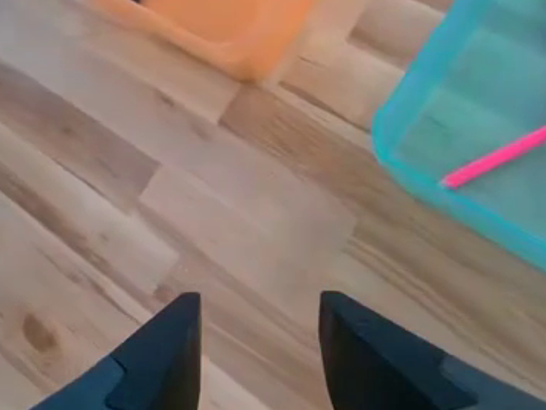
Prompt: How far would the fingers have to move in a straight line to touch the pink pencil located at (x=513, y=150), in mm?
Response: 247

